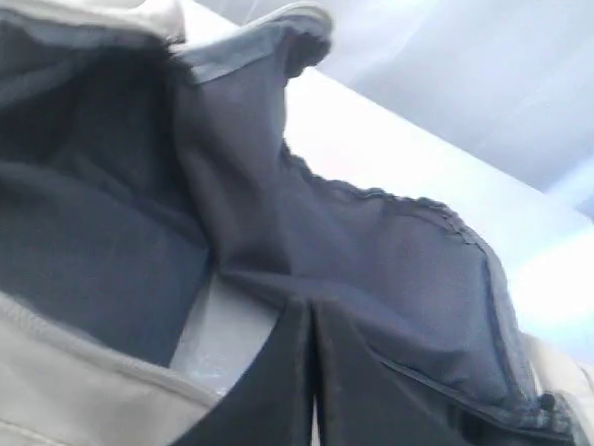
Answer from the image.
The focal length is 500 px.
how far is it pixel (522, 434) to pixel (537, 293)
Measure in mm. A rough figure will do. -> ~352mm.
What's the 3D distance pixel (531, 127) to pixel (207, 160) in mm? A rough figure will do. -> ~725mm.
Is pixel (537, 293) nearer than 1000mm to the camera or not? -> Yes.
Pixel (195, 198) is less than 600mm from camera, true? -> Yes.
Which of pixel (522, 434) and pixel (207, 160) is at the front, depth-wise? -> Pixel (207, 160).
